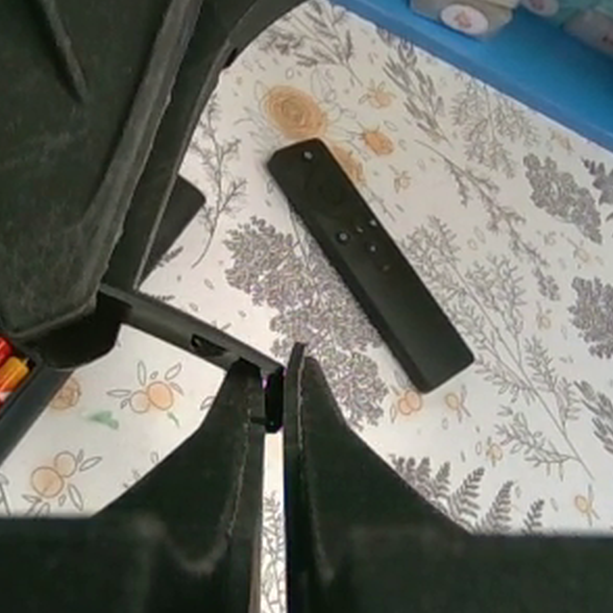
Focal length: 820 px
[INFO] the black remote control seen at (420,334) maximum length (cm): 14.7
